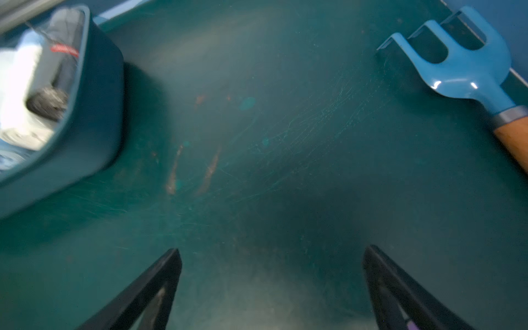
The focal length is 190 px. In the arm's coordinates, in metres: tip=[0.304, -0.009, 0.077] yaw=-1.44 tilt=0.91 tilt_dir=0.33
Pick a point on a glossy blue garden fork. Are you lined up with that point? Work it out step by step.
Glossy blue garden fork: at (462, 66)
Where the gripper would land if lowered straight down: (288, 258)
Offset right in the picture ≈ 0.152 m
Offset up in the picture ≈ 0.134 m
Picture right, in the arm's axes = (cos(yaw), sin(yaw)) = (cos(-1.44), sin(-1.44)) = (0.130, -0.991)
Picture up, in the arm's axes = (-sin(yaw), cos(yaw)) = (0.991, 0.130)
Move = offset right × picture right + offset up × picture up = 0.152 × (0.130, -0.991) + 0.134 × (0.991, 0.130) = (0.153, -0.133) m
New position = tip + move = (0.304, -0.009) + (0.153, -0.133) = (0.457, -0.142) m
Distance to move = √(0.153² + (-0.133)²) = 0.203 m
Lined up (within 0.02 m)? 0.203 ≥ 0.02, so no
